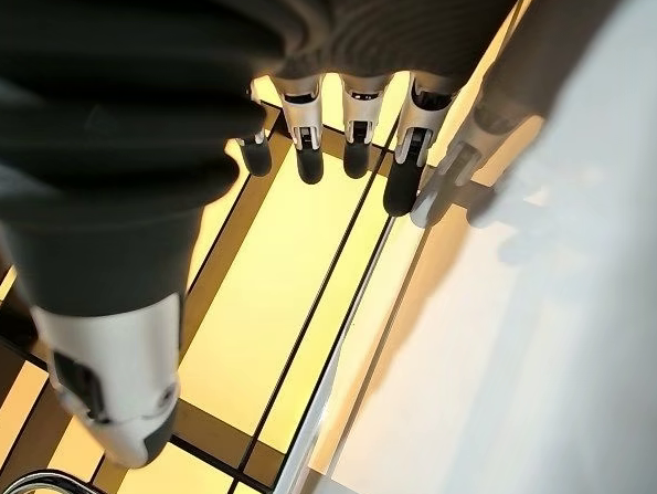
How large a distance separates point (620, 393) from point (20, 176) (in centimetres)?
11.0

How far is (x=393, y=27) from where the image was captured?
0.234 ft

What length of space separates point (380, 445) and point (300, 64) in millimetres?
93

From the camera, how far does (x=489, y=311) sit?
0.260ft

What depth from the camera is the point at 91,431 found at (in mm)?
71

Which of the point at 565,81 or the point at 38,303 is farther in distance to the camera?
the point at 565,81

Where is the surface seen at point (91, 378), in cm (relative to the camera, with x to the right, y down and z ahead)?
(-4.5, 2.5, 6.4)

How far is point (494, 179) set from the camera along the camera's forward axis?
0.088m

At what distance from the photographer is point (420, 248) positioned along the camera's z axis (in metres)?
0.109

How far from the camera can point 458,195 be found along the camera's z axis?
0.320ft

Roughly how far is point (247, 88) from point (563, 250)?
0.234 feet

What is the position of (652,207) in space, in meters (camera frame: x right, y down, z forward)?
(0.067, -0.008, 0.076)

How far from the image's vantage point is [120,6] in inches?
1.69

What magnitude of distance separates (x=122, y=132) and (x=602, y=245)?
0.298 feet

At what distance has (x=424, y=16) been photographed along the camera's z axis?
0.070m

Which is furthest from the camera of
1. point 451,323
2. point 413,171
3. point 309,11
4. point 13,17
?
point 413,171

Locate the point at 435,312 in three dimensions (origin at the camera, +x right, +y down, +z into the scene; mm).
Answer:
(28, 17, 92)

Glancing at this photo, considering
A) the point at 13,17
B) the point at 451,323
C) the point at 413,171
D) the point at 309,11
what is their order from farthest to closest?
1. the point at 413,171
2. the point at 451,323
3. the point at 309,11
4. the point at 13,17

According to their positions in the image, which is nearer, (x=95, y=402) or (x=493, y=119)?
(x=95, y=402)

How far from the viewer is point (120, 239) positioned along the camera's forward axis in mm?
54

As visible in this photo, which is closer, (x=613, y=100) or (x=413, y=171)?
(x=613, y=100)

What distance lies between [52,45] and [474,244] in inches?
3.37
